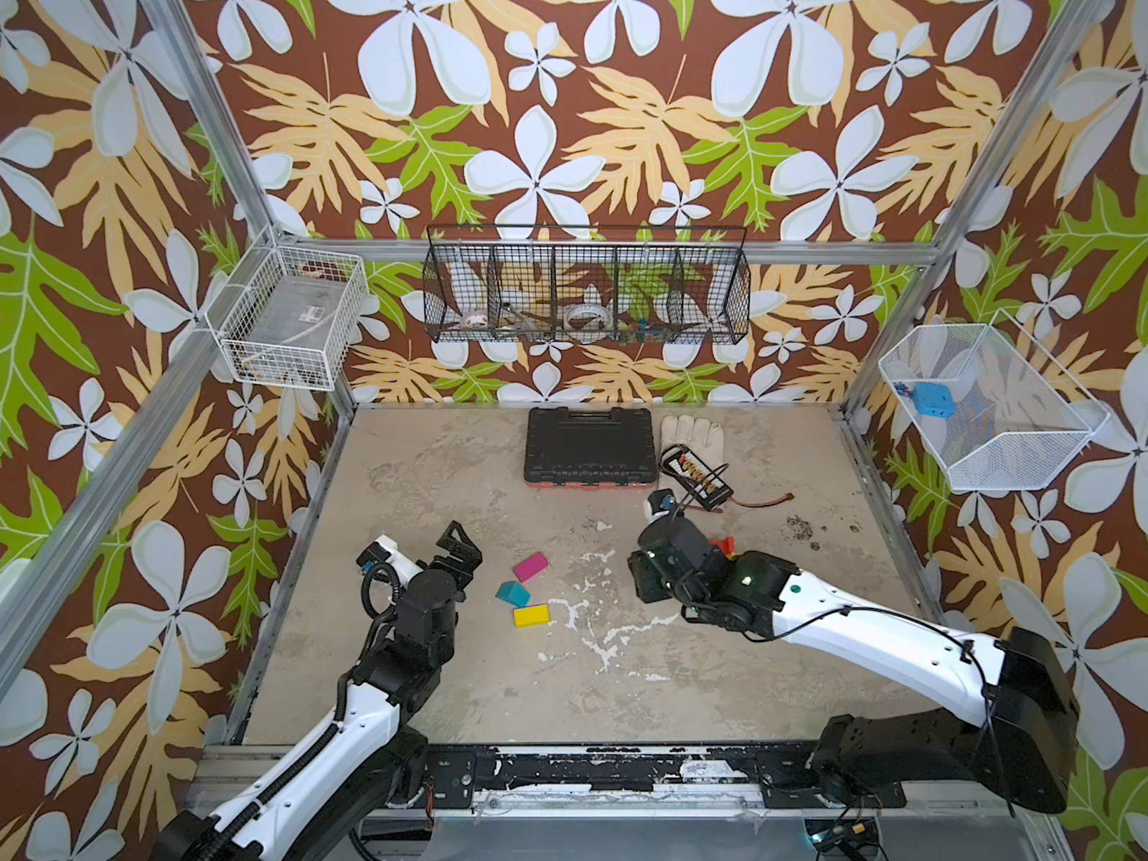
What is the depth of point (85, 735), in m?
0.582
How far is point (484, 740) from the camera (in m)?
0.796
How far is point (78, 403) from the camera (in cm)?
57.5
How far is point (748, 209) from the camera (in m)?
0.903
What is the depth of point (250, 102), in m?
0.780
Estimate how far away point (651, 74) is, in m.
0.748
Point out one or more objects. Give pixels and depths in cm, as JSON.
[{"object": "yellow rectangular wood block", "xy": [523, 616], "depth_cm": 90.7}, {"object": "magenta wood block", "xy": [537, 564], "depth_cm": 97.0}, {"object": "teal wood block", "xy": [513, 593], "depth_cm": 91.4}, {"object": "black plastic tool case", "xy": [614, 448], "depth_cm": 109.8}, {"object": "blue plastic object", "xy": [937, 401], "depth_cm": 87.3}, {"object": "white tape roll", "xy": [585, 316], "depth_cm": 100.6}]
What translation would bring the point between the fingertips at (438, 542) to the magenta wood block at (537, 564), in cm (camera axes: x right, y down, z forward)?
14.6, 6.4, 14.3
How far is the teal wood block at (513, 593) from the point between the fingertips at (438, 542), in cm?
17.3
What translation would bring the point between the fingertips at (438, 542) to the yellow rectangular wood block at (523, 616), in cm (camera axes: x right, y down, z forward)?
12.7, 14.2, 8.1
